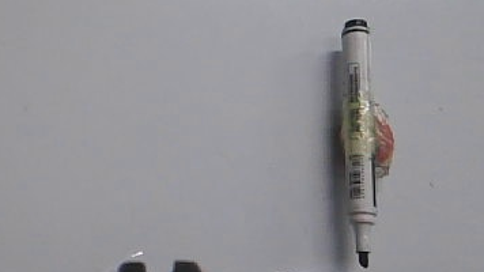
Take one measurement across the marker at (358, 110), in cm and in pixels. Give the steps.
Physical size ≈ 13.5 cm
Endpoints: (357, 19), (361, 264)
Size in pixels = √((361 − 357)² + (264 − 19)²) = 245 px
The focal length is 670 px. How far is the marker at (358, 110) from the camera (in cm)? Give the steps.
Depth = focal length × physical size / size in pixels = 670 × 13.5 / 245 = 36.9 cm
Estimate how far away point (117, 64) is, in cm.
38.2
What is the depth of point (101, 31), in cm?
38.9
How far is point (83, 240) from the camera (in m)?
0.348
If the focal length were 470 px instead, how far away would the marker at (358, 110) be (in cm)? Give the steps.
Depth = focal length × physical size / size in pixels = 470 × 13.5 / 245 = 25.9 cm
